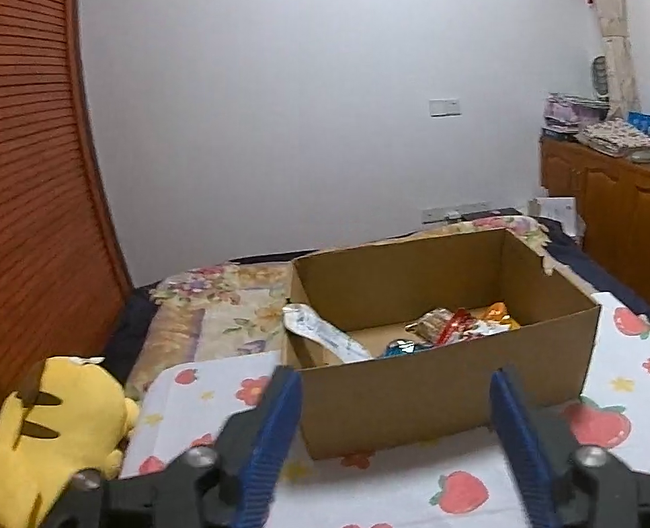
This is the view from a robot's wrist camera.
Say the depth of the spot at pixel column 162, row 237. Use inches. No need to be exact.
Roughly 90 in.
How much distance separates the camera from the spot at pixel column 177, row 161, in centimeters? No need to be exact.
Roughly 211 cm.
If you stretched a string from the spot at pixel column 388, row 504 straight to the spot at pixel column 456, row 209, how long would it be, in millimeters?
Roughly 2196 mm.
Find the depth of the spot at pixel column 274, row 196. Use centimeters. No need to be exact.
Roughly 223 cm.
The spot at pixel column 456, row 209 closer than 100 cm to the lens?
No.
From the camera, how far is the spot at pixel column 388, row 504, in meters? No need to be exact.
Roughly 0.33 m.
